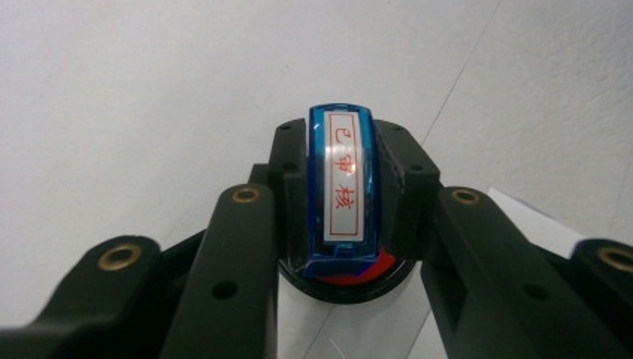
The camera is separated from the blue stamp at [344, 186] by 3.8 inches.
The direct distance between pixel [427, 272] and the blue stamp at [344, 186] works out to 1.3 inches.
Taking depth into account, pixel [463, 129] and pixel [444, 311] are 4.6 inches apart.
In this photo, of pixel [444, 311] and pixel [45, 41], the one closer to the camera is pixel [444, 311].
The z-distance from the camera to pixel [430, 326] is 5.3 inches.
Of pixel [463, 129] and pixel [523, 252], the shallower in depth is pixel [523, 252].
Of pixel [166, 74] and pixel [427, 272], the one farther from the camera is pixel [166, 74].
